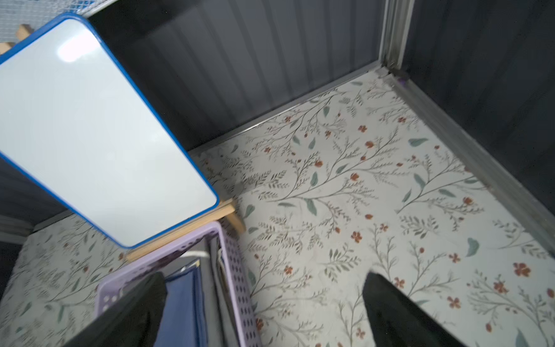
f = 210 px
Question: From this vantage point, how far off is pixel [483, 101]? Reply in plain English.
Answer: Pixel [483, 101] sits about 37.4 cm away.

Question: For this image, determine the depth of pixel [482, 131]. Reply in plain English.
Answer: Roughly 39.8 cm.

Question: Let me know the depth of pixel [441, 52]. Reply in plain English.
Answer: Roughly 41.8 cm from the viewpoint.

